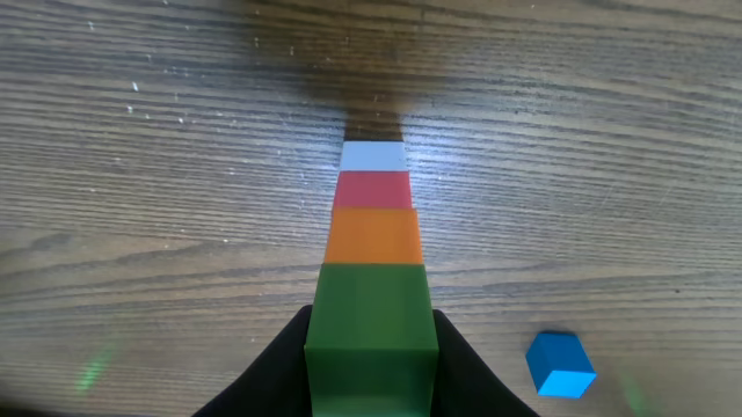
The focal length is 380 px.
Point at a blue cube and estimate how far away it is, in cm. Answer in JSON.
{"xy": [560, 364], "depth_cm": 21.7}
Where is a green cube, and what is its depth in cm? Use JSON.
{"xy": [371, 307], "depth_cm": 8.6}
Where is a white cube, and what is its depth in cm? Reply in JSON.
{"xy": [373, 155], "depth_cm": 14.8}
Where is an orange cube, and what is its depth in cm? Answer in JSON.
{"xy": [371, 235], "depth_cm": 10.6}
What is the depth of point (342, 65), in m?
0.144
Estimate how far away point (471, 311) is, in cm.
22.2
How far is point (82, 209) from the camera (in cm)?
18.6
